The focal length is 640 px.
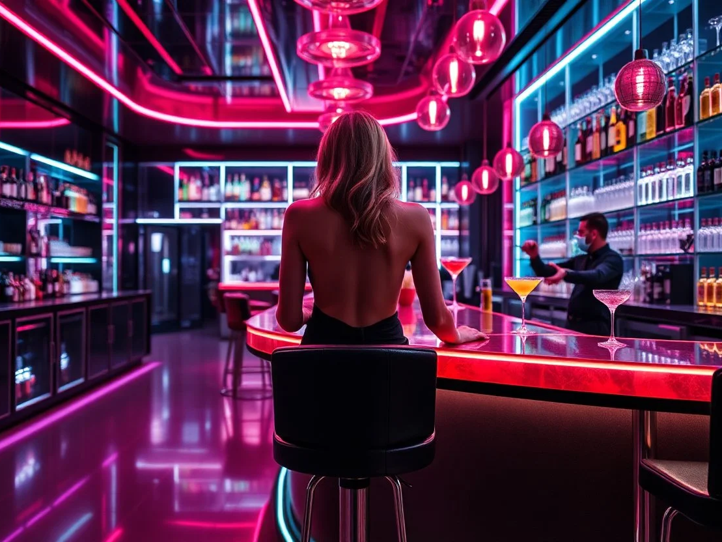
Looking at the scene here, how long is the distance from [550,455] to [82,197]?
6.69m

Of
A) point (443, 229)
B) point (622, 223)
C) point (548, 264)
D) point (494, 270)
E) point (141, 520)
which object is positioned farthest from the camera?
point (443, 229)

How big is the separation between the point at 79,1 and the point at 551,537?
4.79 m

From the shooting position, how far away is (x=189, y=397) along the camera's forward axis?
5.63 m

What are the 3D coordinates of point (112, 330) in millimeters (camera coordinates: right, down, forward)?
(-2602, 623, 6605)

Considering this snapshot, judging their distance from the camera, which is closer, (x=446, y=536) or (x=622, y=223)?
(x=446, y=536)

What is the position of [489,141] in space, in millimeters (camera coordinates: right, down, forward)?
(1808, -1814, 8954)

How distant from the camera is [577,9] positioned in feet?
14.8

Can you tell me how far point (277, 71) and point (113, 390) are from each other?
11.7 ft

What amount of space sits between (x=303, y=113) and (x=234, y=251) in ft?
8.45

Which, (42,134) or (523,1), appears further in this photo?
(42,134)

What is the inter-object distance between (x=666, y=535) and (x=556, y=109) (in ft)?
19.0

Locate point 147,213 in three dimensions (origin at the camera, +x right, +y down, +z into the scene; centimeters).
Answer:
(-340, -91, 1008)

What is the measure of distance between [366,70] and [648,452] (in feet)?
18.4

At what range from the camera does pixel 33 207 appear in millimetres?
5909

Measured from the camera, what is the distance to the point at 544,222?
679 centimetres

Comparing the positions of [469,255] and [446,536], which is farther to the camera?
[469,255]

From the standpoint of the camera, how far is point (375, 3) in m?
3.08

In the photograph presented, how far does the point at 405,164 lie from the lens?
32.4ft

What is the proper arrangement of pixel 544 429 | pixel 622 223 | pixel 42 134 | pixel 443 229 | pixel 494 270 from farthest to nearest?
1. pixel 443 229
2. pixel 494 270
3. pixel 42 134
4. pixel 622 223
5. pixel 544 429

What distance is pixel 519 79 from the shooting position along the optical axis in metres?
6.92

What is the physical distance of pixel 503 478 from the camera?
2.20m

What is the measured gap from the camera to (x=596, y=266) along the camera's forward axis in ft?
13.8
